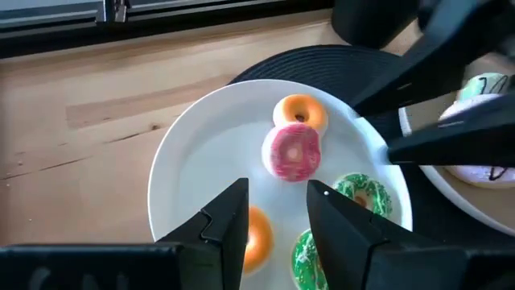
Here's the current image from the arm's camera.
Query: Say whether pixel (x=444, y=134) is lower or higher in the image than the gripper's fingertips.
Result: higher
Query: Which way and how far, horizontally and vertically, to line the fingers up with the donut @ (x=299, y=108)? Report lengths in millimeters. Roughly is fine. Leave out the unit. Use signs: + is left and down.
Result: (-26, -9)
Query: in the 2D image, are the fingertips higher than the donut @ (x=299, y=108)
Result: no
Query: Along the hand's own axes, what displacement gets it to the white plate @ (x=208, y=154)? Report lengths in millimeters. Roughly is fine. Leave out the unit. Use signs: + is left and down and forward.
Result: (54, 25, 108)
